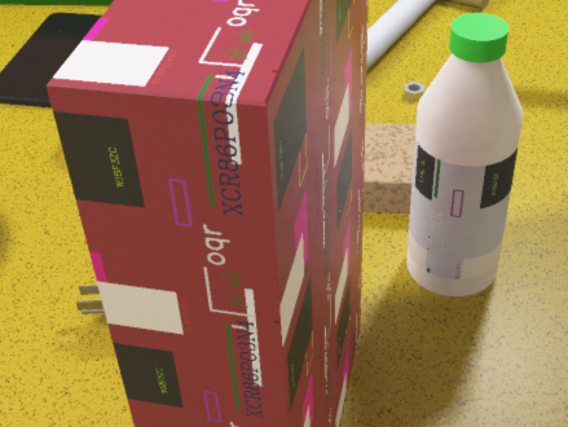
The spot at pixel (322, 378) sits 15 inches from the camera.
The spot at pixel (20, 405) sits 19 inches from the camera.
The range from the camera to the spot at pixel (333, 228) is 14 inches.
